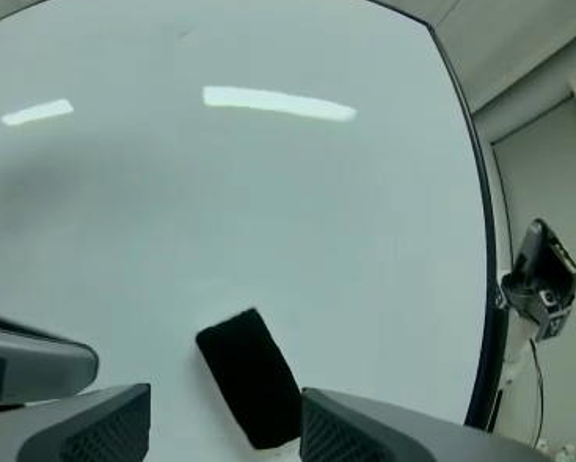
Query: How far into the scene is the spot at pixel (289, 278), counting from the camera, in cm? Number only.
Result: 21.4
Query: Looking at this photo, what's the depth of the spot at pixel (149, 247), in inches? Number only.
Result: 7.5
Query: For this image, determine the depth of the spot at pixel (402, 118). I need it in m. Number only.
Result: 0.314
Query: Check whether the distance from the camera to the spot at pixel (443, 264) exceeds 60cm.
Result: No.
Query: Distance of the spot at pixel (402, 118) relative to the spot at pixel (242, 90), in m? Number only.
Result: 0.207
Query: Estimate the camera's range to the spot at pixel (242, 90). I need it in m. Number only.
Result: 0.259
